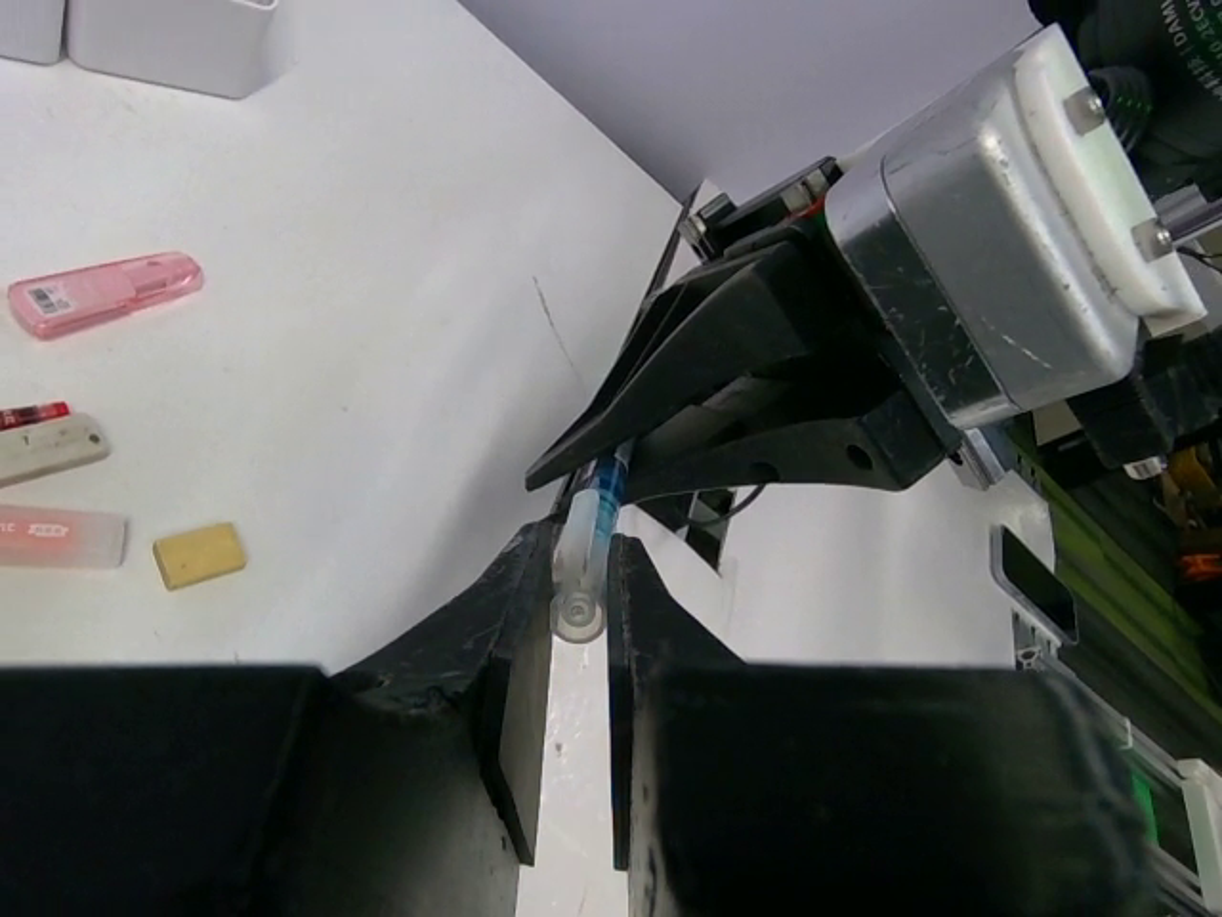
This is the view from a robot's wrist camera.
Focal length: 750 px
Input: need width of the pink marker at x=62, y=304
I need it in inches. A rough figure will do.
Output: ~1 inch
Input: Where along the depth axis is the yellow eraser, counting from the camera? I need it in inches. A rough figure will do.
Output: ~13 inches
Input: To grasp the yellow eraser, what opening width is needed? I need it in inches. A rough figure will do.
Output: ~1 inch
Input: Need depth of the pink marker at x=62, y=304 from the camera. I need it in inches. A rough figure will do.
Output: ~13 inches
